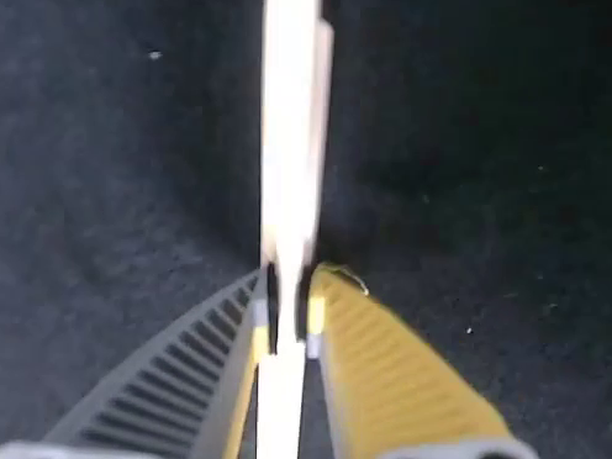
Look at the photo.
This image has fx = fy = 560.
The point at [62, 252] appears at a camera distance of 16 cm.
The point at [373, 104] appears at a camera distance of 13 cm.
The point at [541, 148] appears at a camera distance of 13 cm.
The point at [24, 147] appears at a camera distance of 14 cm.
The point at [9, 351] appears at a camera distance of 17 cm.
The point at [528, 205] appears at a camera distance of 14 cm.
